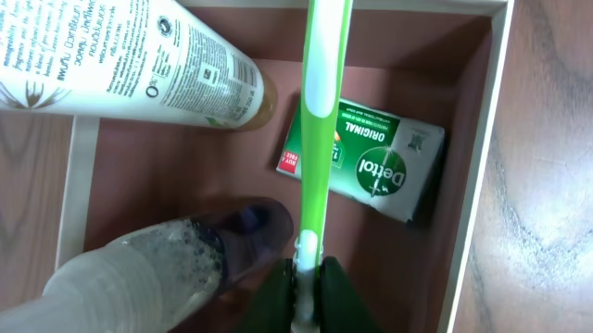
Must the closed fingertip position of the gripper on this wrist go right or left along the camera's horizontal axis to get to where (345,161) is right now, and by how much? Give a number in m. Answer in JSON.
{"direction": "right", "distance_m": 0.028}

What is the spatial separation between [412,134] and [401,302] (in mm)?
109

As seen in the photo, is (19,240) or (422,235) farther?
(19,240)

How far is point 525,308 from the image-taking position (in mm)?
173

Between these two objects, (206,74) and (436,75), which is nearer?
(206,74)

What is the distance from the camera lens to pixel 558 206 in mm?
169

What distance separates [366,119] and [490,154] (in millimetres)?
80

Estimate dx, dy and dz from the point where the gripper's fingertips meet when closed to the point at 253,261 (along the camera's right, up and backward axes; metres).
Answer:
(-0.025, -0.020, -0.077)

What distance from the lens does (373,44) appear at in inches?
5.97

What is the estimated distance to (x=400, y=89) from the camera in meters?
0.19

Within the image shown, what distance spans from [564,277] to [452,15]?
162 millimetres

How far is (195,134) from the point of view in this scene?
0.789 feet

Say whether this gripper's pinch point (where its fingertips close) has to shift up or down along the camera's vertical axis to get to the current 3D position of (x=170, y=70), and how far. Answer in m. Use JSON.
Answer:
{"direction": "up", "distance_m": 0.074}

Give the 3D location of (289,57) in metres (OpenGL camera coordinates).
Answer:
(-0.006, 0.073, -0.200)

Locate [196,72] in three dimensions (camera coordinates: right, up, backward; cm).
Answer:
(-4.7, 4.4, -13.8)

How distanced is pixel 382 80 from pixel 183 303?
166 mm

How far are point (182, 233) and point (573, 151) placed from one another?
21.2cm

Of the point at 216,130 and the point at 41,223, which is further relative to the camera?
the point at 41,223

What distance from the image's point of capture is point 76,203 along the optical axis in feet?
0.55

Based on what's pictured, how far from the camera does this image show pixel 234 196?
0.23m

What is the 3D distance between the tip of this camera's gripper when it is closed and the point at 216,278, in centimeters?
5.7

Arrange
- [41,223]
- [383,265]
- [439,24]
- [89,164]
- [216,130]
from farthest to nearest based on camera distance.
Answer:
[41,223] > [216,130] > [383,265] > [89,164] > [439,24]

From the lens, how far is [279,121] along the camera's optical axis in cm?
22.0

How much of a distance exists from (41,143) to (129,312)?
28.4 cm

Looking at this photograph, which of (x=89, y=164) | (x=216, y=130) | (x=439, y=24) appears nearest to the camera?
(x=439, y=24)

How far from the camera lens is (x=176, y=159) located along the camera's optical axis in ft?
0.78

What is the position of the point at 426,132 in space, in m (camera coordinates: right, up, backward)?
(0.070, 0.019, -0.165)
